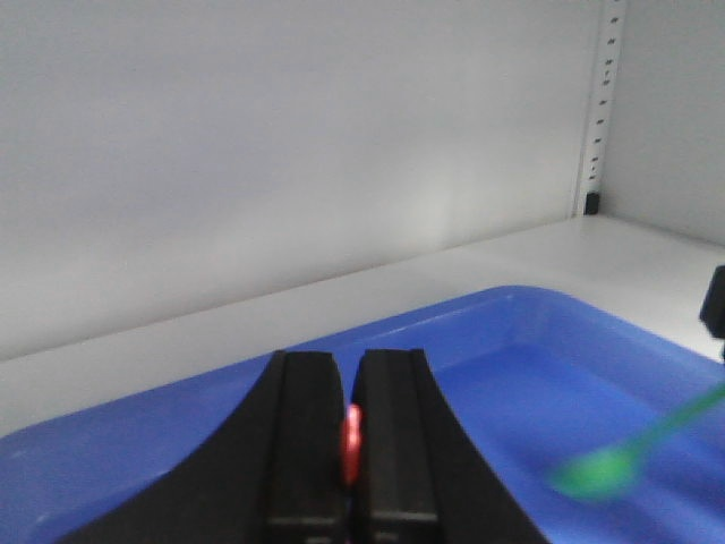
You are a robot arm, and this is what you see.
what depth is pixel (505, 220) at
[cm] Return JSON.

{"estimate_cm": 57.4}

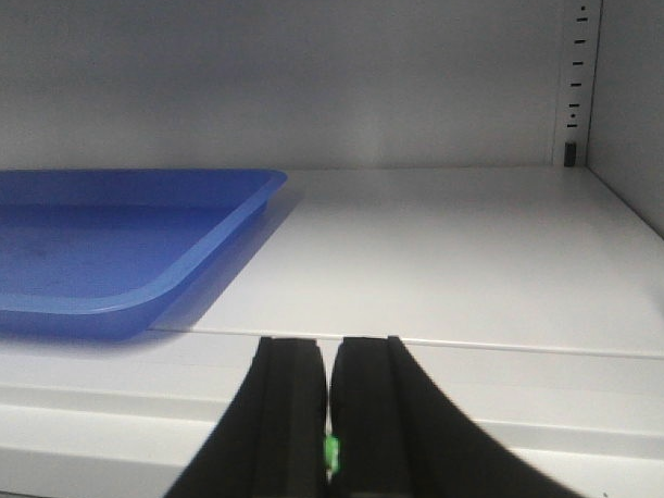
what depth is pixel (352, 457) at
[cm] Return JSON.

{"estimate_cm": 8.3}

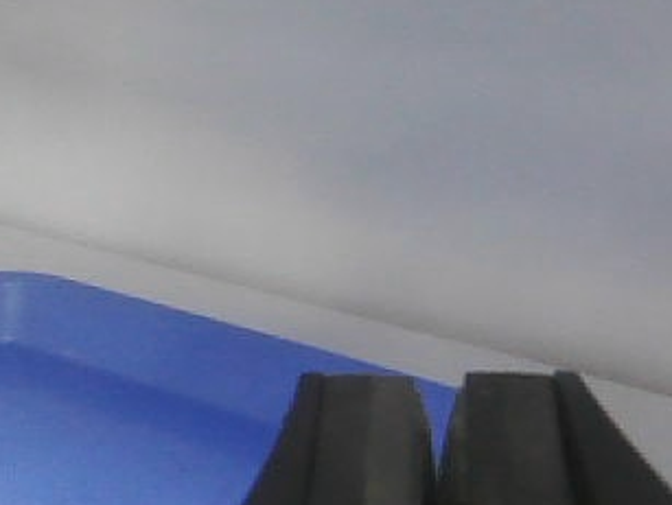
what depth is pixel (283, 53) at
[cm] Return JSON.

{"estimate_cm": 63.0}

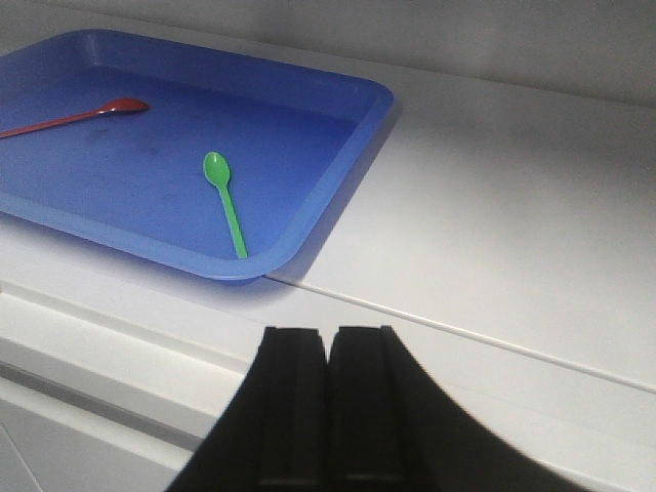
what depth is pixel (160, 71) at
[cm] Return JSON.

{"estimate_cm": 48.8}

